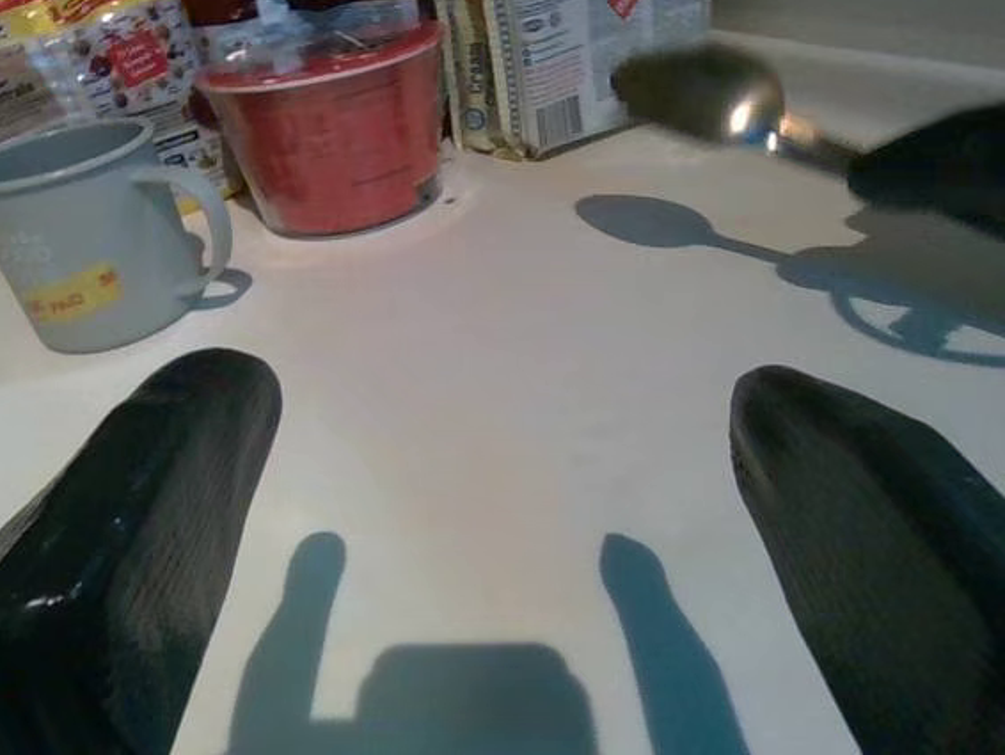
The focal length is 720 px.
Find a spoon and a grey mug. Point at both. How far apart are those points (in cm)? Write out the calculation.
Spoon: pixel (714, 93), depth ≈ 24.7 cm
Grey mug: pixel (71, 205), depth ≈ 27.6 cm
Offset across the image ≈ 23.8 cm
Depth offset = 27.6 − 24.7 = 2.9 cm
Straight-line distance = √(offset across the image² + depth offset²) = √(23.8² + 2.9²) = 24.0 cm
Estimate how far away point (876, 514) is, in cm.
7.0
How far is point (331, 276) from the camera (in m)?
0.339
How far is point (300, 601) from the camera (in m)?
0.183
